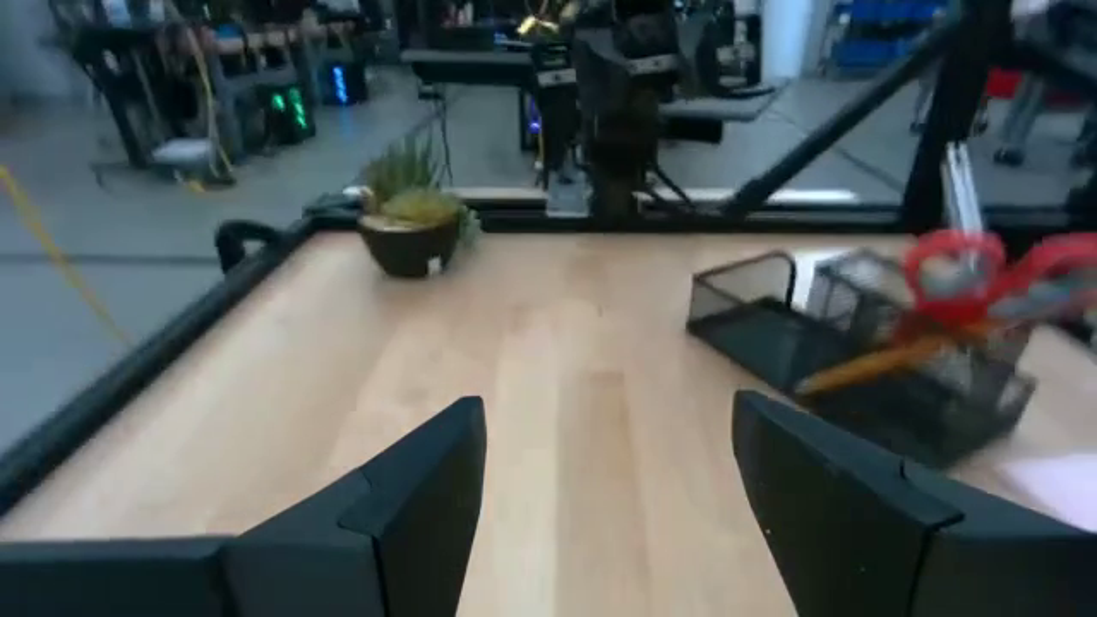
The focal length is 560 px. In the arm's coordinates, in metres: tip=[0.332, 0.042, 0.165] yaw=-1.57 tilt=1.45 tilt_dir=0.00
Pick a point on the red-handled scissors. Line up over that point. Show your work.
Red-handled scissors: at (995, 276)
Going straight down, the gripper lands: below the picture
Offset right in the picture ~ 0.218 m
Offset up in the picture ~ 0.174 m
Picture right, in the arm's axes = (cos(yaw), sin(yaw)) = (cos(-1.57), sin(-1.57)) = (0.001, -1.000)
Picture up, in the arm's axes = (-sin(yaw), cos(yaw)) = (1.000, 0.001)
Move = offset right * picture right + offset up * picture up = 0.218 * (0.001, -1.000) + 0.174 * (1.000, 0.001) = (0.174, -0.218) m
Goal = tip + move = (0.332, 0.042) + (0.174, -0.218) = (0.506, -0.176) m
Distance to move = sqrt(0.174**2 + (-0.218)**2) = 0.279 m
Lined up already (within 0.02 m)? 0.279 >= 0.02, so no
